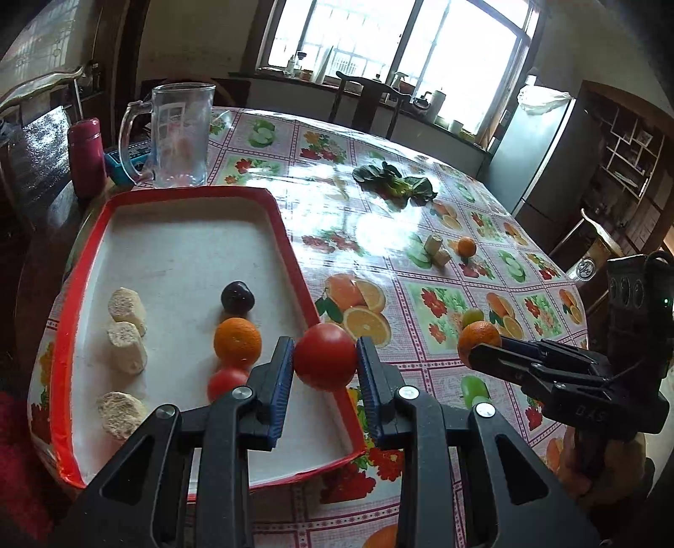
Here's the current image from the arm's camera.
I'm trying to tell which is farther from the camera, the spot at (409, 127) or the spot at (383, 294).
spot at (409, 127)
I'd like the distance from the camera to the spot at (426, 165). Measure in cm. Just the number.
58.6
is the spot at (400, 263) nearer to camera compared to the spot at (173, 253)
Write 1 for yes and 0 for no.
0
